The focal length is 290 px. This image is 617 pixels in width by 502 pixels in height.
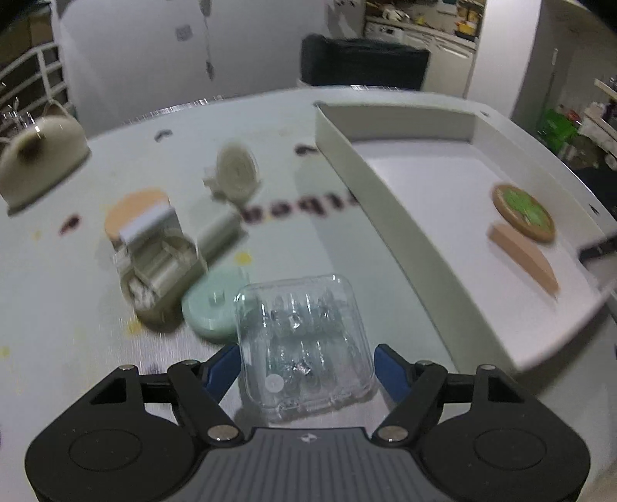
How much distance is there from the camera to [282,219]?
0.238 m

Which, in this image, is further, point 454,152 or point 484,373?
point 454,152

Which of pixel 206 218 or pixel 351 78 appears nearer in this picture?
pixel 206 218

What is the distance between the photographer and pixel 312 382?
14.6cm

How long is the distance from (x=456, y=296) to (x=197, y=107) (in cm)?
49.4

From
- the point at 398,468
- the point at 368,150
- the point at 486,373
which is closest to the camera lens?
the point at 398,468

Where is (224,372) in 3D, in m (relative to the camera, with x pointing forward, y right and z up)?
(0.115, -0.035, -0.038)

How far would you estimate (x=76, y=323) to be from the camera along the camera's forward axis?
171 millimetres

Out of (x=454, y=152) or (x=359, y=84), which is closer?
(x=454, y=152)

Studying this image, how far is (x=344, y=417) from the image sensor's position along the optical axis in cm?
14.5

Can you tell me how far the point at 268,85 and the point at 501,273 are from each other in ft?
3.473

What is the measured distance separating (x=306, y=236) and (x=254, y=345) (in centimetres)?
10.6

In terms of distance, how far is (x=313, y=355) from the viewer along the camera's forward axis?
15.3 centimetres

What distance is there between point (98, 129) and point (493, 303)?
1.269 meters

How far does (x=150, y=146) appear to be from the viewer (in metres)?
0.327

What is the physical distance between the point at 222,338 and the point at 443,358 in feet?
0.464

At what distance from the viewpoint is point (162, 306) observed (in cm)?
17.0

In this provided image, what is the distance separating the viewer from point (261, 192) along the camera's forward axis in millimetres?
261

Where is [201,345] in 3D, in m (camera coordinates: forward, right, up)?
(0.170, -0.067, -0.040)

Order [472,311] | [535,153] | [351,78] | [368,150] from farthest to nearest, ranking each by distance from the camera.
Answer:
1. [351,78]
2. [535,153]
3. [368,150]
4. [472,311]

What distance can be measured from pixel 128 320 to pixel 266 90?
1058 mm

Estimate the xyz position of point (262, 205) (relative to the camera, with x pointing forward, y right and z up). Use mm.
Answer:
(249, -41, 69)

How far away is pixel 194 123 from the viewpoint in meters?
0.365
